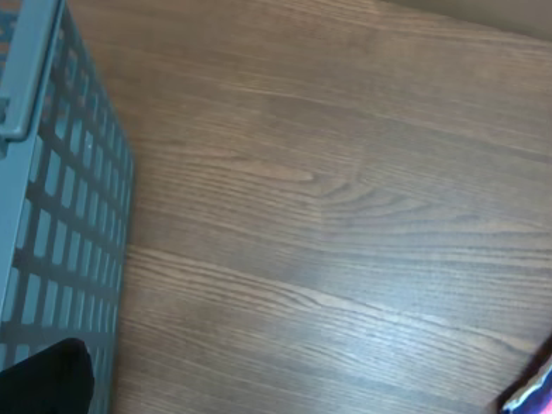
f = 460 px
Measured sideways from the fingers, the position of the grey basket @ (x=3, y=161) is 15 cm to the left.
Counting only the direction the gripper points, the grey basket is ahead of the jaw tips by 12 cm.
